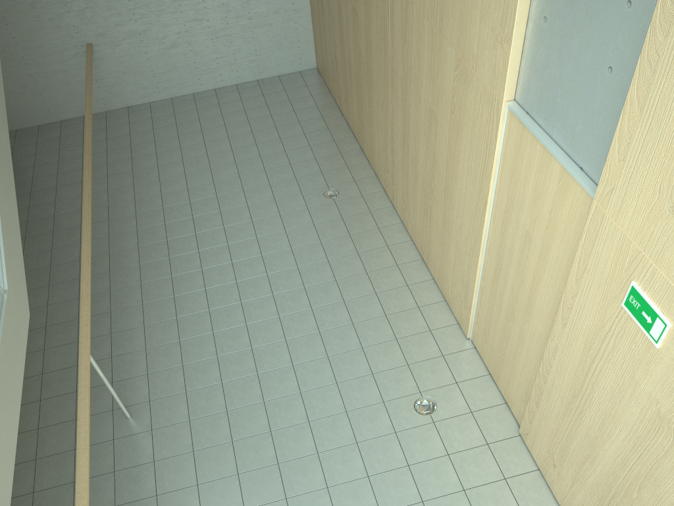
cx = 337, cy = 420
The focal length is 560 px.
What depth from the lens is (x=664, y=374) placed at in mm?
2556

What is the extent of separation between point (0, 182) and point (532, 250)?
3452mm

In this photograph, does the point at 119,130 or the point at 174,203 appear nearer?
the point at 174,203

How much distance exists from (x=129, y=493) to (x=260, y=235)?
3.24 m

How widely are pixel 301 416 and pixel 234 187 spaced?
11.7 ft

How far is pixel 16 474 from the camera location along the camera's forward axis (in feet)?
15.0

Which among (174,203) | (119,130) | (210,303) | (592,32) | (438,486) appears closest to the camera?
(592,32)

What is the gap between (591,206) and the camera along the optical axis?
9.08ft

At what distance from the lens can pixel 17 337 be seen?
3.30m

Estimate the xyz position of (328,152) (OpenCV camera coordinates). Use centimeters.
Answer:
(-11, -335, 700)

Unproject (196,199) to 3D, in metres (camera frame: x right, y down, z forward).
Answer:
(-1.67, -2.62, 6.64)

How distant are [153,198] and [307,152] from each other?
1998 millimetres

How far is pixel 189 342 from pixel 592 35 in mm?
3868

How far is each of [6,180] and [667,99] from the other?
3.85 meters

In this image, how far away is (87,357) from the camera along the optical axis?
13.3 ft

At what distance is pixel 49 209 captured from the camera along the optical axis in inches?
267

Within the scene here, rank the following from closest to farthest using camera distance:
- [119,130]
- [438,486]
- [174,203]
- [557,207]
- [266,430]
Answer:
1. [557,207]
2. [438,486]
3. [266,430]
4. [174,203]
5. [119,130]

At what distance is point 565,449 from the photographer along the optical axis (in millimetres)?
3696

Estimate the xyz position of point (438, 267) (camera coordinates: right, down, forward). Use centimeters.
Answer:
(95, -144, 528)

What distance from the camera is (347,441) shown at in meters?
4.48

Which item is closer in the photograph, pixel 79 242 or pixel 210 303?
pixel 210 303

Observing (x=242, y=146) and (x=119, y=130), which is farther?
(x=119, y=130)

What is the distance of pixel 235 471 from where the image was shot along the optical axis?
14.5 ft
